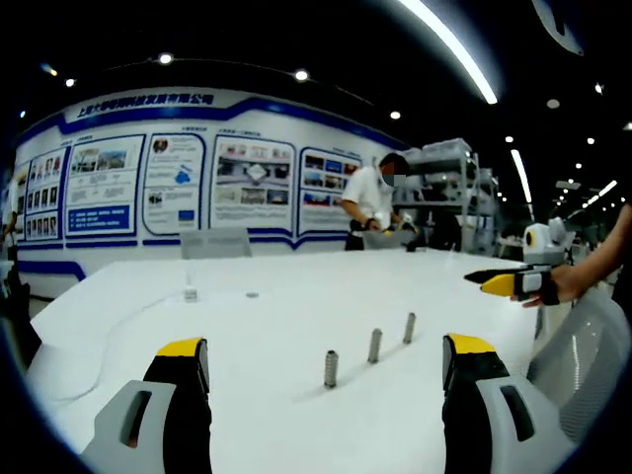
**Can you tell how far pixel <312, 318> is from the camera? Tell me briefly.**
43.1 centimetres, roughly.

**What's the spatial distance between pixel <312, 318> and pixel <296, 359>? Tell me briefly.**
Approximately 15.0 centimetres.

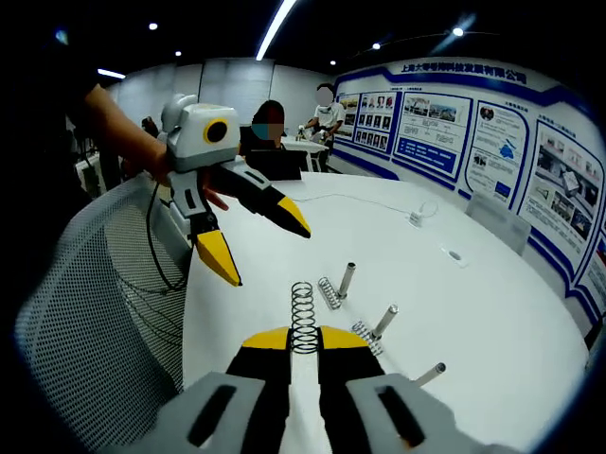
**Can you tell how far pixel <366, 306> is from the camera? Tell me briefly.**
26.5 centimetres, roughly.

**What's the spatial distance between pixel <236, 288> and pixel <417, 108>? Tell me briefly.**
Approximately 299.3 centimetres.

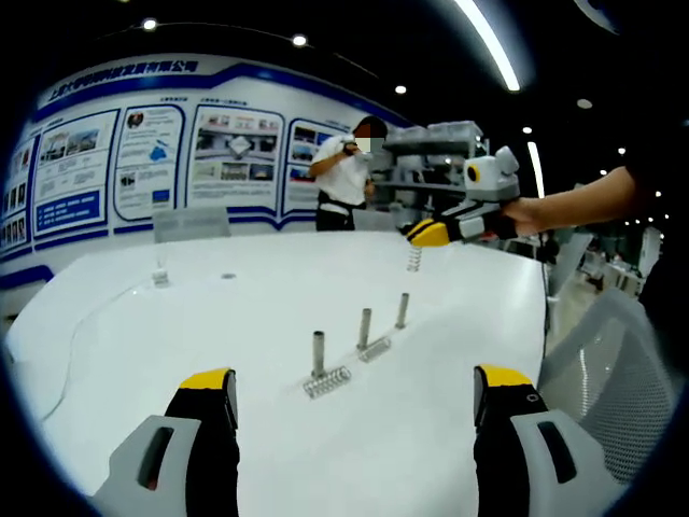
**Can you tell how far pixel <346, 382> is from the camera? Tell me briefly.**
22.6 centimetres, roughly.

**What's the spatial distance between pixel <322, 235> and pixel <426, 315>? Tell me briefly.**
Approximately 88.7 centimetres.

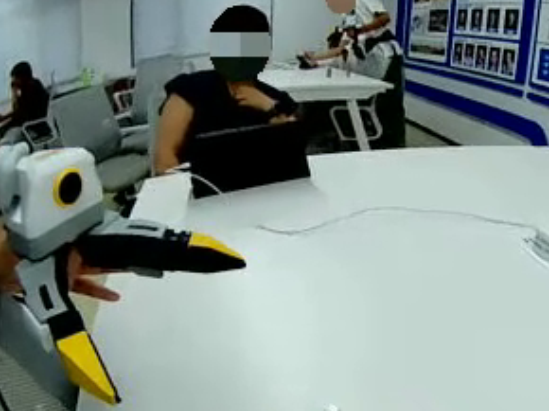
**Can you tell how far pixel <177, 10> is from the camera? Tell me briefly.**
416.6 centimetres, roughly.

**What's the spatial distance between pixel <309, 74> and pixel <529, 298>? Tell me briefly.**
Approximately 265.8 centimetres.

